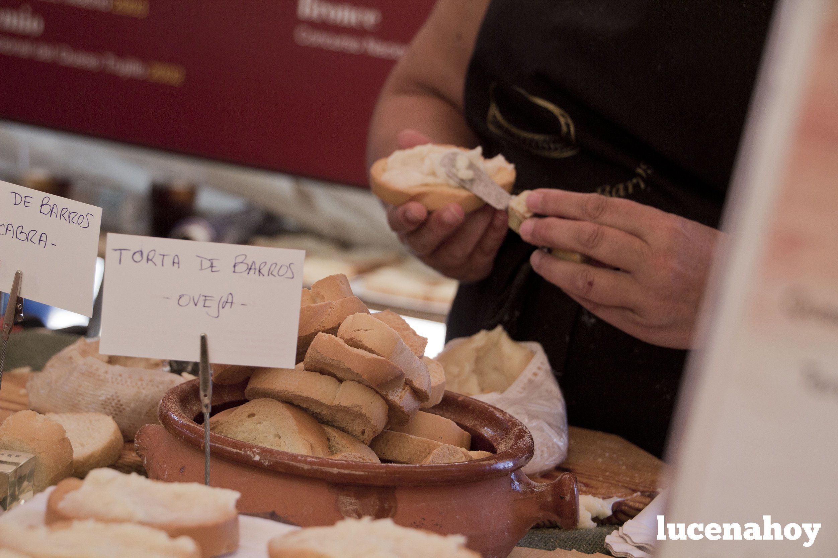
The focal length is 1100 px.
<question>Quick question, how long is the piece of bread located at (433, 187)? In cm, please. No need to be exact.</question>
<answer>Best guess, 12 cm.</answer>
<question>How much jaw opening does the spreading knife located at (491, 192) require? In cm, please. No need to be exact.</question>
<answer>2 cm or so.</answer>
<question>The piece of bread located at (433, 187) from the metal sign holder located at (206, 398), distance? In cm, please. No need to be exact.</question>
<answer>Somewhere around 39 cm.</answer>
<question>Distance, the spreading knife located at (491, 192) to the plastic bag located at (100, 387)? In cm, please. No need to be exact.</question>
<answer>Around 36 cm, point to point.</answer>
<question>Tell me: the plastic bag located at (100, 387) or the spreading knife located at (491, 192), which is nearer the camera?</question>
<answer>The plastic bag.</answer>
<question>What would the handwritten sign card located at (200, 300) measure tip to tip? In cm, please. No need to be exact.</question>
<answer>Looks like 11 cm.</answer>
